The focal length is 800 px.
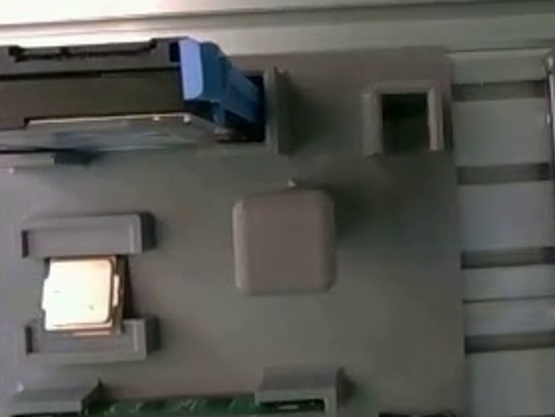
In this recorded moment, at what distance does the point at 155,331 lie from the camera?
1.244ft

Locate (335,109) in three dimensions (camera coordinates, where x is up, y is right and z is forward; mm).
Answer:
(46, 27, 367)

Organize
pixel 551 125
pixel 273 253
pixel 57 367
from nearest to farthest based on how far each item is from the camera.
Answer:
1. pixel 273 253
2. pixel 551 125
3. pixel 57 367

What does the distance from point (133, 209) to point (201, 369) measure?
80 millimetres

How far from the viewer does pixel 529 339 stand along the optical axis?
0.37 meters

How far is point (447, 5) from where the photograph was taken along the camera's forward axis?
0.36m

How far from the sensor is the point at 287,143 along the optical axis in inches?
13.97

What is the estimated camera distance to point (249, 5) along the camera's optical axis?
37.4 cm

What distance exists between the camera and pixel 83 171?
0.38 m

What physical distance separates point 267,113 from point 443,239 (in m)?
0.10

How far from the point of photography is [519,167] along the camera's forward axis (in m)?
0.37

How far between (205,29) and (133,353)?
5.98 inches

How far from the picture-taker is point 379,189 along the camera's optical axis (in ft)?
1.20

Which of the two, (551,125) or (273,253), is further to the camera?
(551,125)

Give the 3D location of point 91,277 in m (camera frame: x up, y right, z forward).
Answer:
(-0.030, -0.083, 0.373)

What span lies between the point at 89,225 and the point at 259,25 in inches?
4.74

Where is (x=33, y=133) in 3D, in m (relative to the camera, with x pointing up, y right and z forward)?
(0.024, -0.076, 0.257)

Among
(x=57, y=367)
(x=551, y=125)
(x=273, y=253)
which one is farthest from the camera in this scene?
(x=57, y=367)

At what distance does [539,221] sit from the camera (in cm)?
36.6

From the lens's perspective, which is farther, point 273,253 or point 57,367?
point 57,367

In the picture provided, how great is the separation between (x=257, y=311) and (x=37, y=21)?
172mm

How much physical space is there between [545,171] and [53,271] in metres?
0.23

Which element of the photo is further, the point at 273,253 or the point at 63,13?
the point at 63,13
